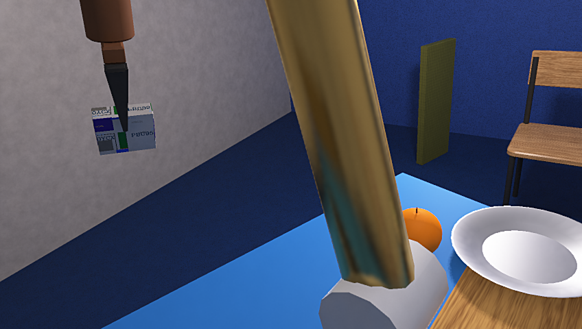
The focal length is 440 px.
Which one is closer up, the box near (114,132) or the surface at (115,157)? the box near (114,132)
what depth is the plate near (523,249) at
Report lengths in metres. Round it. roughly 0.7 m
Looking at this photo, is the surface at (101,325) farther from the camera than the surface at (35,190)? no
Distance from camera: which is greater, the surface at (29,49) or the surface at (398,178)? the surface at (29,49)
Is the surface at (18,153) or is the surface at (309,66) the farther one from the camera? the surface at (18,153)
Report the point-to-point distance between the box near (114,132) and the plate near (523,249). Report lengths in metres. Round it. roughly 0.7 m
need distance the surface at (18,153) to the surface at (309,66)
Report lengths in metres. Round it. roughly 2.4 m
